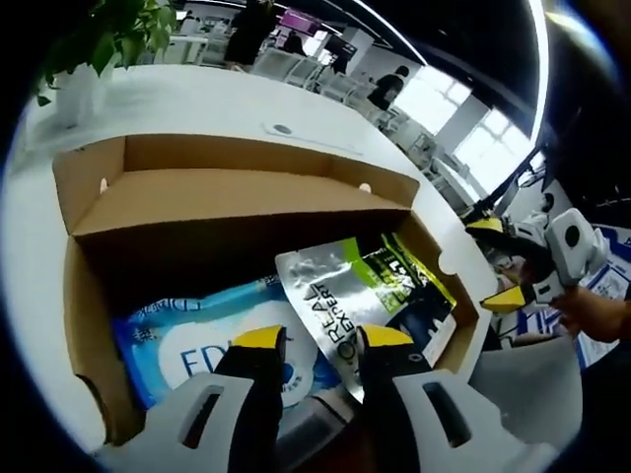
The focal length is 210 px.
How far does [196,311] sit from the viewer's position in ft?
0.351

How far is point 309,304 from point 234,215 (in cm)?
7.0

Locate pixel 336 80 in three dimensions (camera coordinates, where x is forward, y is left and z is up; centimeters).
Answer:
(253.5, -21.3, 235.1)

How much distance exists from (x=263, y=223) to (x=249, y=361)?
0.244 feet

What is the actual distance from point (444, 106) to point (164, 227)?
5.722 meters

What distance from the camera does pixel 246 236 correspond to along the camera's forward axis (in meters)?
0.116

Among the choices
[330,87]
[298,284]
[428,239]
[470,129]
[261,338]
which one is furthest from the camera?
[470,129]

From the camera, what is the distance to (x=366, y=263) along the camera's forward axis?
176mm

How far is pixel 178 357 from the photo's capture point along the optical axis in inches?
3.44

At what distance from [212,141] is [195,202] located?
131 millimetres

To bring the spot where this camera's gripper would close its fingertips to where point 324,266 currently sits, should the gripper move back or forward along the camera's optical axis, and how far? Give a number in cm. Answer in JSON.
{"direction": "forward", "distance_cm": 2.8}

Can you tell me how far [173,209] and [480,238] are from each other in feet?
0.887

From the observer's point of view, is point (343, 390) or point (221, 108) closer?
point (343, 390)

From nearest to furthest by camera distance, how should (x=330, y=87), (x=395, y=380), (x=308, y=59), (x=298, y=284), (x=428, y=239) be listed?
(x=395, y=380) < (x=298, y=284) < (x=428, y=239) < (x=308, y=59) < (x=330, y=87)

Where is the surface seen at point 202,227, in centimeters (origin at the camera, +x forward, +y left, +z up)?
(9.3, 6.0, 0.4)

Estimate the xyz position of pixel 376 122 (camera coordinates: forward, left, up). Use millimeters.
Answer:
(3936, -1153, 2419)

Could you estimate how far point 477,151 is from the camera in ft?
11.299

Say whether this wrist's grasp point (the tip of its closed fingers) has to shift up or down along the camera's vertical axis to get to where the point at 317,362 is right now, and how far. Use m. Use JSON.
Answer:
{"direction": "down", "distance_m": 0.037}

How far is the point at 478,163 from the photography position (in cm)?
347.5

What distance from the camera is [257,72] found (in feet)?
4.708

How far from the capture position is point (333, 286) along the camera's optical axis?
5.67 inches

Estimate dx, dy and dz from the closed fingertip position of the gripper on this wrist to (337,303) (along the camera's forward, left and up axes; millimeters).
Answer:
(11, -13, 4)

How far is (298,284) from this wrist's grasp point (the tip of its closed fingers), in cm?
2.4

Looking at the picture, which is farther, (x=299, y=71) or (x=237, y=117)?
(x=299, y=71)

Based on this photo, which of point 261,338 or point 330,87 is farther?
point 330,87

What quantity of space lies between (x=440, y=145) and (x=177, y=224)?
5216 millimetres

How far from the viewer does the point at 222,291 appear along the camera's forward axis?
12.2 centimetres
